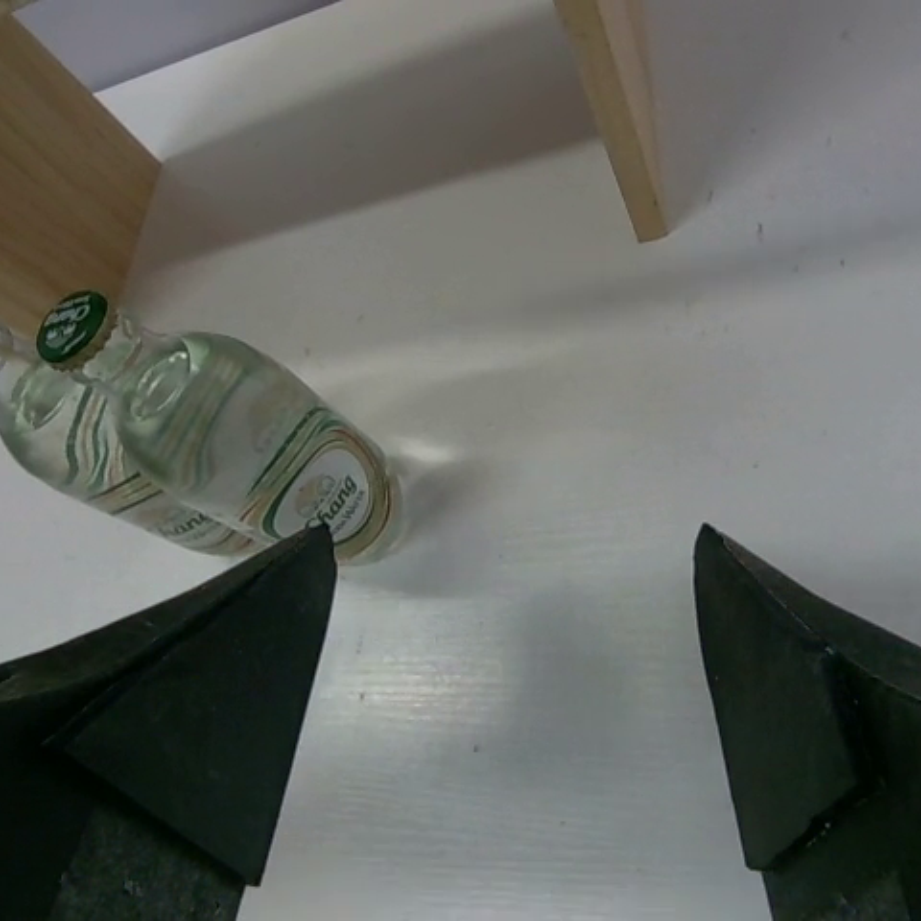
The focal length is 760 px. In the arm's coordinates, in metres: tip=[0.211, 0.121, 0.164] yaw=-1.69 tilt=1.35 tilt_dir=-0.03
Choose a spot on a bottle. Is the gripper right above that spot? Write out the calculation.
Bottle: pixel (54, 423)
Where the gripper would land: (681, 684)
Gap right in the picture: about -0.204 m
Gap up in the picture: about 0.085 m
Picture right, in the arm's axes = (cos(yaw), sin(yaw)) = (cos(-1.69), sin(-1.69)) = (-0.119, -0.993)
Picture up, in the arm's axes = (-sin(yaw), cos(yaw)) = (0.993, -0.119)
Move = gap right * picture right + gap up * picture up = -0.204 * (-0.119, -0.993) + 0.085 * (0.993, -0.119) = (0.109, 0.192) m
Target = tip + move = (0.211, 0.121) + (0.109, 0.192) = (0.320, 0.313) m
Distance to move = sqrt(0.109^2 + 0.192^2) = 0.221 m
Lined up (within 0.02 m)? 0.221 >= 0.02, so no
